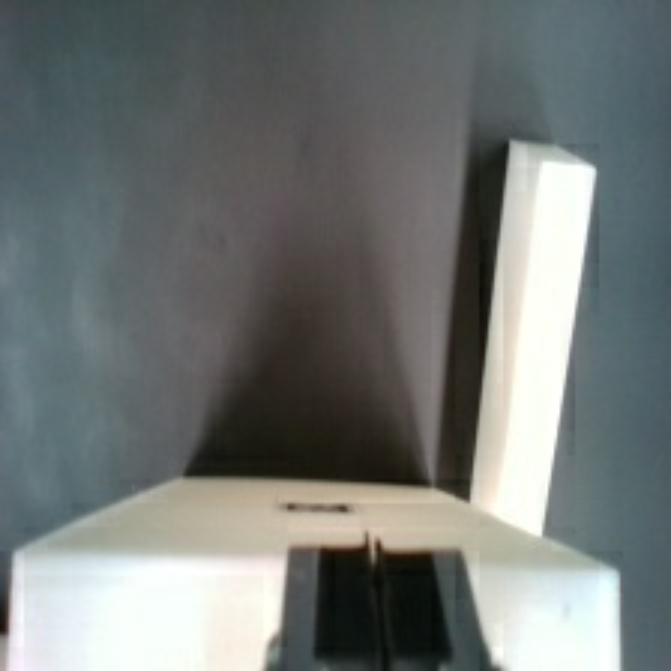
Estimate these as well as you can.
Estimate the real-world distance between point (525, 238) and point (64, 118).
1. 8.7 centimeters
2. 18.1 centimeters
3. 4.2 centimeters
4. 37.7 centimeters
2. 18.1 centimeters
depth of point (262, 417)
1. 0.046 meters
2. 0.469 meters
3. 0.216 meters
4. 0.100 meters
3. 0.216 meters
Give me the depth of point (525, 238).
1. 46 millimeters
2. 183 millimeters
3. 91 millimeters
2. 183 millimeters
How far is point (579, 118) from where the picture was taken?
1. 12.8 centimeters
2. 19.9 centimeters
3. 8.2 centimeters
2. 19.9 centimeters
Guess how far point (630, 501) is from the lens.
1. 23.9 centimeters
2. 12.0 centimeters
1. 23.9 centimeters
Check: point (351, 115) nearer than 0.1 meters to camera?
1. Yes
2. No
2. No
